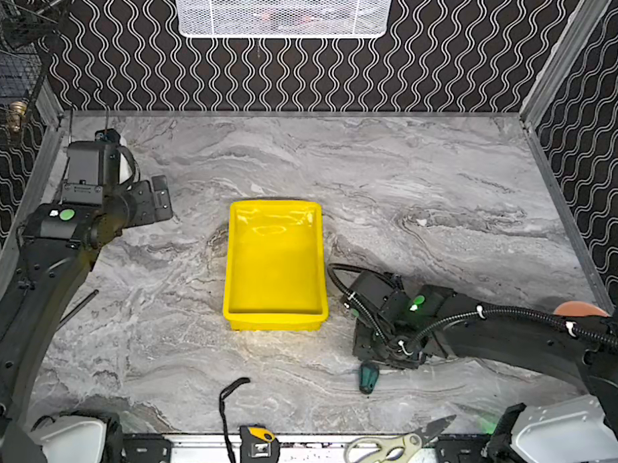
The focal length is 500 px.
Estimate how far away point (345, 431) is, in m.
0.796
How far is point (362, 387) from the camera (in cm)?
81.7
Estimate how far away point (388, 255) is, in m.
0.992
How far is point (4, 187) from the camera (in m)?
1.055
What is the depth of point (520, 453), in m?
0.637
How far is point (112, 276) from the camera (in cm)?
96.1
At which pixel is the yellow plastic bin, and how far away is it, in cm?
(276, 273), 97.1 cm
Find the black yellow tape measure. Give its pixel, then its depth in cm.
(260, 447), 74.7 cm
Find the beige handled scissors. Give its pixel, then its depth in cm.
(381, 459), 75.9 cm
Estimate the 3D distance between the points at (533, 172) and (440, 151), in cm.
20.5
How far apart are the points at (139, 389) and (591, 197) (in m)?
0.956
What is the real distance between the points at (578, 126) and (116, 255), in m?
1.012
